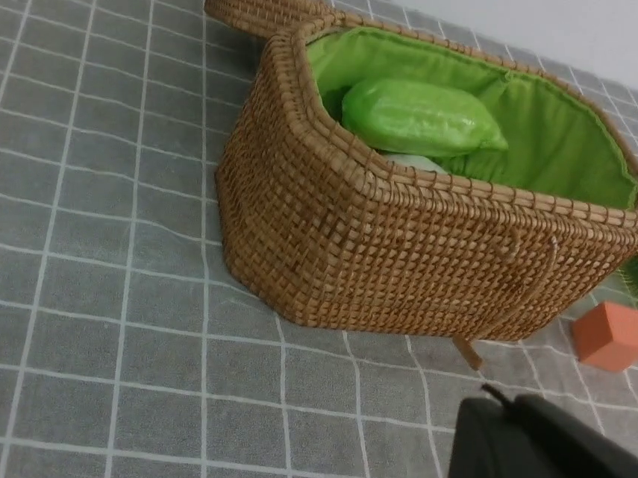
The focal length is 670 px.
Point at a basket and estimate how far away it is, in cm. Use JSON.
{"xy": [376, 247], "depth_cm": 38.6}
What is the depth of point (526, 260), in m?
0.410
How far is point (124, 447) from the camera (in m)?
0.345
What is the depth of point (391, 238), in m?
0.382
